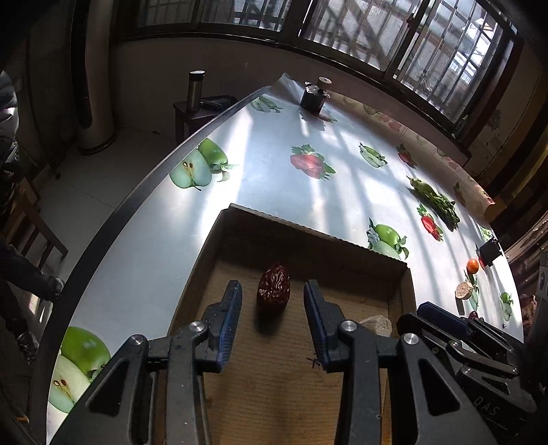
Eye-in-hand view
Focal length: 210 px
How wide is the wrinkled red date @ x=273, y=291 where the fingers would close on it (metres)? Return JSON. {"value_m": 0.025}
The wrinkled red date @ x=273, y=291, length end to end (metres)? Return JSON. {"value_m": 0.038}
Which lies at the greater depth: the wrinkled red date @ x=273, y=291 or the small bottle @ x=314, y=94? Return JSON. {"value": "small bottle"}
